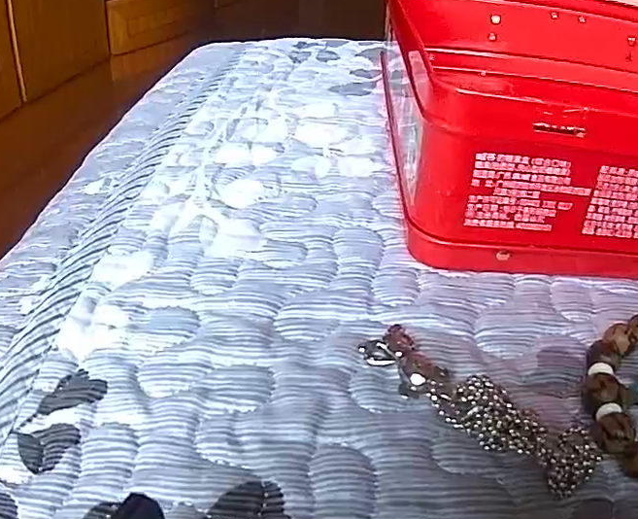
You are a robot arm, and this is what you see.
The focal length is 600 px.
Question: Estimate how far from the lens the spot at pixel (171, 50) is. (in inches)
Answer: 76.6 in.

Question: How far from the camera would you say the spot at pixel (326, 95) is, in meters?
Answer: 0.347 m.

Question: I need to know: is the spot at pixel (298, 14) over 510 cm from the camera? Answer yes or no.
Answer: No.

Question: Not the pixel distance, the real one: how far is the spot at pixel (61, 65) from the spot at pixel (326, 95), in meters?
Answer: 1.534 m.

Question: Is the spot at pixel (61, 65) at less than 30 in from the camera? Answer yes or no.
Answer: No.

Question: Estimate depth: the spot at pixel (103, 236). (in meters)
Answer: 0.232 m.

